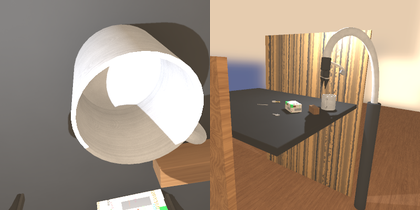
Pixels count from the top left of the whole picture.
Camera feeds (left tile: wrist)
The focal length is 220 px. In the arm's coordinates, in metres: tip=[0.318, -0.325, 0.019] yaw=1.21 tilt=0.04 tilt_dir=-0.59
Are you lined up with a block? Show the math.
Block: pixel (192, 164)
Going straight down, the gripper lands at: (91, 152)
Error right in the picture ≈ 0.110 m
Error up in the picture ≈ -0.056 m
Picture right, in the arm's axes = (cos(yaw), sin(yaw)) = (cos(1.21), sin(1.21)) = (0.353, 0.936)
Picture up, in the arm's axes = (-sin(yaw), cos(yaw)) = (-0.936, 0.353)
Move = error right · picture right + error up · picture up = 0.110 · (0.353, 0.936) + (-0.056) · (-0.936, 0.353) = (0.091, 0.083) m
Goal = tip + move = (0.318, -0.325) + (0.091, 0.083) = (0.409, -0.242) m
Distance to move = √(0.091² + 0.083²) = 0.123 m
Lined up (within 0.02 m)? 0.123 ≥ 0.02, so no
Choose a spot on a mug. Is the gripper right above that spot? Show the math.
Mug: pixel (134, 97)
Going straight down, the gripper lands at: (91, 152)
Error right in the picture ≈ 0.046 m
Error up in the picture ≈ 0.006 m
Picture right, in the arm's axes = (cos(yaw), sin(yaw)) = (cos(1.21), sin(1.21)) = (0.353, 0.936)
Picture up, in the arm's axes = (-sin(yaw), cos(yaw)) = (-0.936, 0.353)
Move = error right · picture right + error up · picture up = 0.046 · (0.353, 0.936) + 0.006 · (-0.936, 0.353) = (0.011, 0.045) m
Goal = tip + move = (0.318, -0.325) + (0.011, 0.045) = (0.329, -0.280) m
Distance to move = √(0.011² + 0.045²) = 0.046 m
Lined up (within 0.02 m)? 0.046 ≥ 0.02, so no
